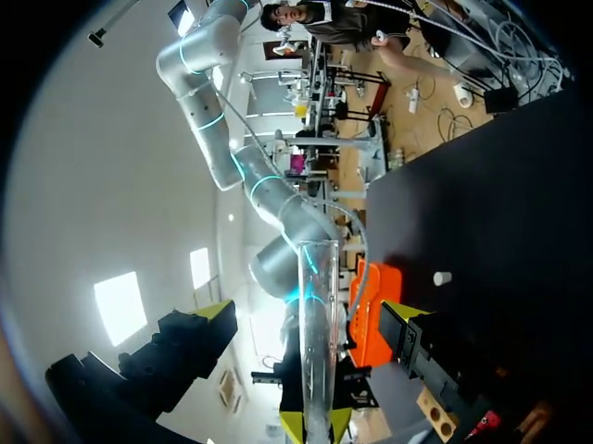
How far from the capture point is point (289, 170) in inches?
201.42

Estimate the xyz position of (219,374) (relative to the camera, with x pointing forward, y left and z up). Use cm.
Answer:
(280.4, 169.2, -277.3)

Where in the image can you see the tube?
(315, 278)

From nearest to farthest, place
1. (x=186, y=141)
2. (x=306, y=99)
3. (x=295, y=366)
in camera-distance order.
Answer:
(x=295, y=366) < (x=186, y=141) < (x=306, y=99)

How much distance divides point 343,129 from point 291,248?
13.588ft

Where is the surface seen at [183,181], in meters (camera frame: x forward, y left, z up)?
(2.406, 1.782, 0.731)

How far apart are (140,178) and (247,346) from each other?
4914 mm

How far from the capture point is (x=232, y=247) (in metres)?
4.344

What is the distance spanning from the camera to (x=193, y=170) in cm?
265.0

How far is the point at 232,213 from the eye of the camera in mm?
4394

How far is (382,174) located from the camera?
6.199ft

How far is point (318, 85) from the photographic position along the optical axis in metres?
1.794

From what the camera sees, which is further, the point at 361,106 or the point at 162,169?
the point at 361,106

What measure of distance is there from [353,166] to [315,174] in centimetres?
172.2

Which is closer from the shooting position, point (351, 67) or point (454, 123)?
point (454, 123)

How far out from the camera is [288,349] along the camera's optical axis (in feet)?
0.701

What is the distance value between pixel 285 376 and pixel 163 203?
254.2 centimetres

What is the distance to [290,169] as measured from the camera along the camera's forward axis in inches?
201.24
